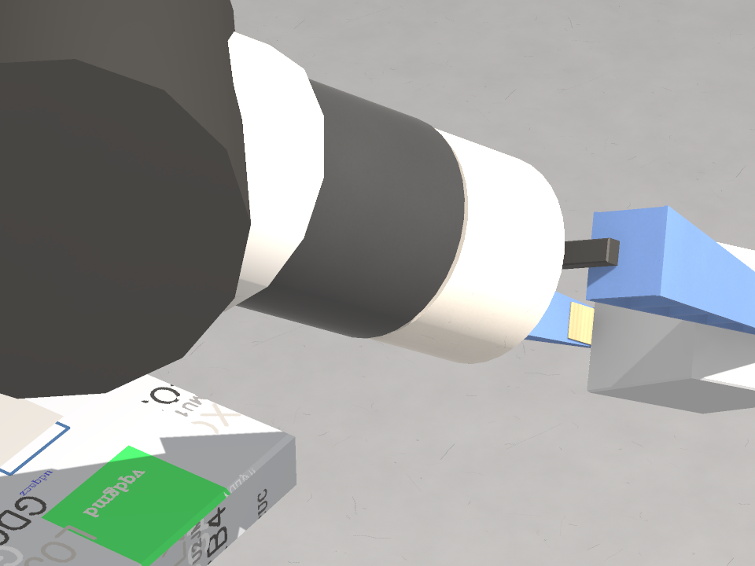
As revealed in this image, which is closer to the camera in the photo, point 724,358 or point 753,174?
point 724,358

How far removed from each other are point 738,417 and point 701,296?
154.0cm

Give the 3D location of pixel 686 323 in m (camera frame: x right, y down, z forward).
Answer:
(0.109, 0.014, 0.940)

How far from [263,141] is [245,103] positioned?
12 mm

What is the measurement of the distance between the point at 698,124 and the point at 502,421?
1.831 feet

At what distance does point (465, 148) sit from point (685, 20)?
217.7cm

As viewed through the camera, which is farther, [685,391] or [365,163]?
[685,391]

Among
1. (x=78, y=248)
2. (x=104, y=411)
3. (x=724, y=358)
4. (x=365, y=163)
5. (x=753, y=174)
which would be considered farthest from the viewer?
(x=753, y=174)

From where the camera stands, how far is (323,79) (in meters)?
2.887

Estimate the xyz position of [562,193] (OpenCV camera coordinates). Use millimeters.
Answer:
(188, -90, 2698)

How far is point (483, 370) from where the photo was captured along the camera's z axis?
2.452 m

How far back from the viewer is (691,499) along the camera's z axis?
7.537ft

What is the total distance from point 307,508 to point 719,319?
1.409 m

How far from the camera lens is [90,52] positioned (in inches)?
27.00

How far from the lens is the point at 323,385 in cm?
243.4

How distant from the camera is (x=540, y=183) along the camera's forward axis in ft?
2.859

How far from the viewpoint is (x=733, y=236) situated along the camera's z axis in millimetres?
2633

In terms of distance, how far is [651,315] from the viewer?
961 millimetres

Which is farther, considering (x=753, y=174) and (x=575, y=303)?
(x=753, y=174)

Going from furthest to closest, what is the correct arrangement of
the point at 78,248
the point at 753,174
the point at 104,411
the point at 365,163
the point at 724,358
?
1. the point at 753,174
2. the point at 104,411
3. the point at 724,358
4. the point at 365,163
5. the point at 78,248

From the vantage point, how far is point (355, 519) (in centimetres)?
227.8

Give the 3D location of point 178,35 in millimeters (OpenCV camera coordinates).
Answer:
(-54, -67, 721)

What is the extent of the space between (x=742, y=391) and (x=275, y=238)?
0.243 meters
